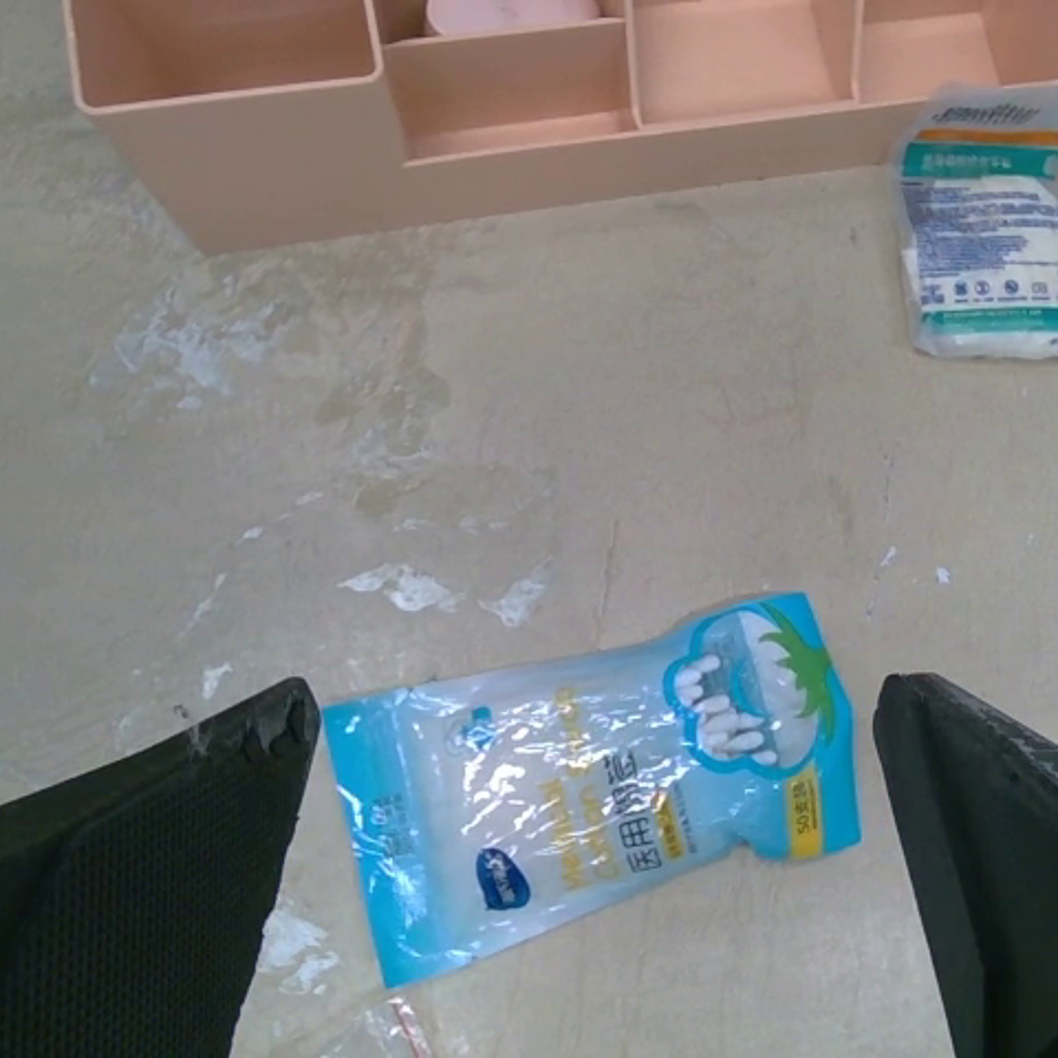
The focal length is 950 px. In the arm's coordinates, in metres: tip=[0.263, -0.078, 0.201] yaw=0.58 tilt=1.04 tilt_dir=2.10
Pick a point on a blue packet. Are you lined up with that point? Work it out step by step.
Blue packet: at (556, 781)
Going straight down, the gripper lands at: (588, 716)
Gap right in the image ≈ -0.010 m
Gap up in the image ≈ -0.021 m
Image right, in the arm's axes = (cos(yaw), sin(yaw)) = (cos(0.58), sin(0.58)) = (0.836, 0.548)
Image up, in the arm's axes = (-sin(yaw), cos(yaw)) = (-0.548, 0.836)
Move = gap right * image right + gap up * image up = -0.010 * (0.836, 0.548) + (-0.021) * (-0.548, 0.836) = (0.003, -0.023) m
Target = tip + move = (0.263, -0.078) + (0.003, -0.023) = (0.266, -0.101) m
Distance to move = sqrt(0.003^2 + (-0.023)^2) = 0.023 m
Lined up (within 0.02 m)? 0.023 >= 0.02, so no
